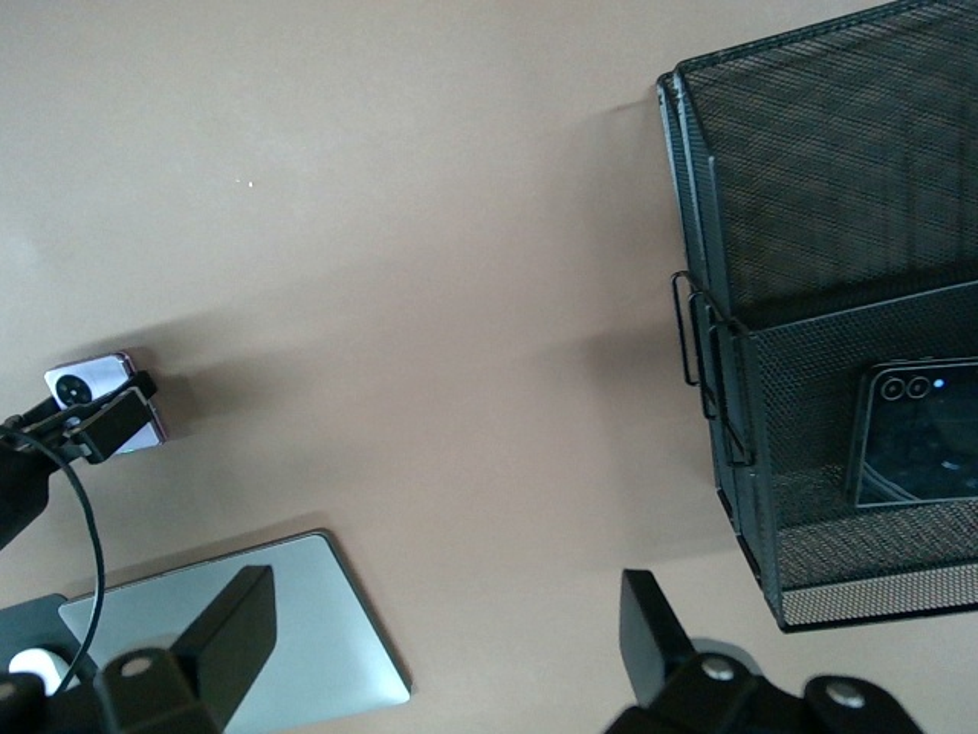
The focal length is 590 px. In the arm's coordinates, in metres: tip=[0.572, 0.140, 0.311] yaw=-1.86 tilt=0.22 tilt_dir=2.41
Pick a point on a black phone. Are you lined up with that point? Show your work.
Black phone: at (916, 436)
Where the gripper would land: (512, 321)
Offset right in the picture ≈ 0.229 m
Offset up in the picture ≈ -0.030 m
Picture right, in the arm's axes = (cos(yaw), sin(yaw)) = (cos(-1.86), sin(-1.86)) = (-0.285, -0.958)
Picture up, in the arm's axes = (-sin(yaw), cos(yaw)) = (0.958, -0.285)
Move = offset right × picture right + offset up × picture up = 0.229 × (-0.285, -0.958) + (-0.030) × (0.958, -0.285) = (-0.094, -0.211) m
Target = tip + move = (0.572, 0.140) + (-0.094, -0.211) = (0.478, -0.071) m
Length of the move = √((-0.094)² + (-0.211)²) = 0.231 m
Lined up (within 0.02 m)? 0.231 ≥ 0.02, so no
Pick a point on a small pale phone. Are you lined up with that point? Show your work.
Small pale phone: at (107, 372)
Where the gripper would land: (512, 321)
Offset right in the picture ≈ -0.330 m
Offset up in the picture ≈ -0.040 m
Picture right, in the arm's axes = (cos(yaw), sin(yaw)) = (cos(-1.86), sin(-1.86)) = (-0.285, -0.958)
Picture up, in the arm's axes = (-sin(yaw), cos(yaw)) = (0.958, -0.285)
Move = offset right × picture right + offset up × picture up = -0.330 × (-0.285, -0.958) + (-0.040) × (0.958, -0.285) = (0.056, 0.328) m
Target = tip + move = (0.572, 0.140) + (0.056, 0.328) = (0.628, 0.468) m
Length of the move = √(0.056² + 0.328²) = 0.333 m
Lined up (within 0.02 m)? 0.333 ≥ 0.02, so no
